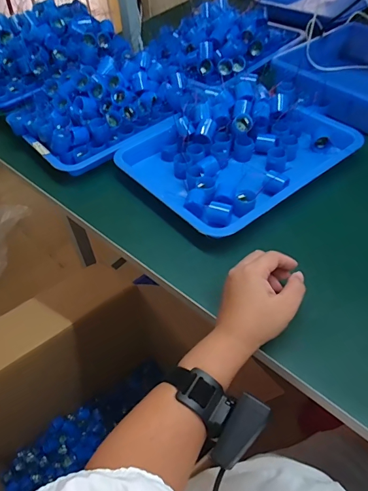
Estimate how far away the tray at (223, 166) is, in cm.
58.6
